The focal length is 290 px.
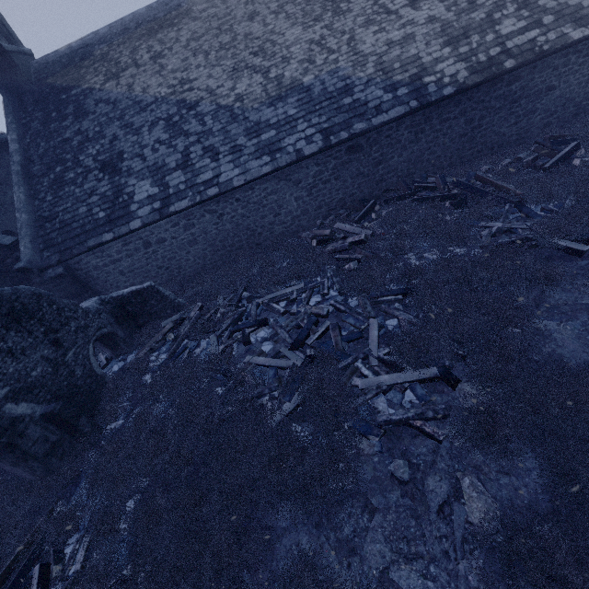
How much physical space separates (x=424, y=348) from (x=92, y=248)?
11.5 metres

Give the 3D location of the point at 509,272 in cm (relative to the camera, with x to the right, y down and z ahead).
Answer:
(471, -47, 645)

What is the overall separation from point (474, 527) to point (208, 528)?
3.83 meters

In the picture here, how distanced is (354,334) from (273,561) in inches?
167

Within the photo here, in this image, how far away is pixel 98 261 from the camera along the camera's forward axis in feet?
37.0

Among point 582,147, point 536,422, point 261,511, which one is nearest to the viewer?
point 536,422

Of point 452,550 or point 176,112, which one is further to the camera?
point 176,112

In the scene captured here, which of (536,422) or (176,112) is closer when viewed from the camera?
(536,422)

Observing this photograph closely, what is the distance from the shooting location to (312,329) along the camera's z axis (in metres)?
7.38

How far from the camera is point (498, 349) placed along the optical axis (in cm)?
534

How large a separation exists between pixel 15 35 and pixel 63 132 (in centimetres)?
537

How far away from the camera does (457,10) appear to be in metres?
10.1

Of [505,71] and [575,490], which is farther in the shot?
[505,71]

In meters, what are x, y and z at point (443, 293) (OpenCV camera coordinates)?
(3.31, -0.03, 6.56)

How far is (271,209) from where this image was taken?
1112 centimetres

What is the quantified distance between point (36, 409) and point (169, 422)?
2885 mm

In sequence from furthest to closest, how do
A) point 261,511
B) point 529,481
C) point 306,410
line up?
point 306,410, point 261,511, point 529,481

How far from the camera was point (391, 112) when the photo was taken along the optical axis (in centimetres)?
980

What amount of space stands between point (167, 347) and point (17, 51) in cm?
1419

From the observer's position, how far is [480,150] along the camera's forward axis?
1101 centimetres

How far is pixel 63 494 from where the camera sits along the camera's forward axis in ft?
20.5

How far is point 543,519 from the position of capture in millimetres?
3641

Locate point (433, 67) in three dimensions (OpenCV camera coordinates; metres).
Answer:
(4.66, -7.59, 9.85)
